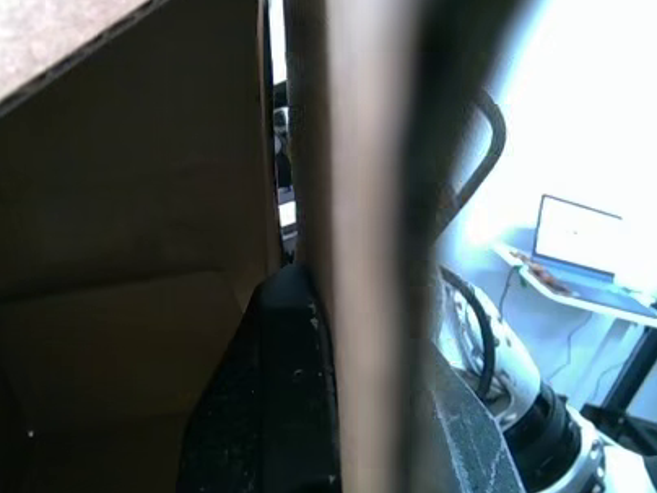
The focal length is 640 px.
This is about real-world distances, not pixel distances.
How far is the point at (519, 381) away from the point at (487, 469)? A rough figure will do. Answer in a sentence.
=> The Euclidean distance from the point at (519, 381) to the point at (487, 469) measures 26cm.
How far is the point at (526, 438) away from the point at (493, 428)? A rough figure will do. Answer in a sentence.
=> The Euclidean distance from the point at (526, 438) to the point at (493, 428) measures 26cm.
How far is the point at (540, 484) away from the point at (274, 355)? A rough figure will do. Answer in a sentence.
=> The Euclidean distance from the point at (540, 484) to the point at (274, 355) measures 28cm.
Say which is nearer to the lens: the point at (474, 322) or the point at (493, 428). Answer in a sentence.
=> The point at (474, 322) and the point at (493, 428) differ in depth, and the closer of them is the point at (493, 428).
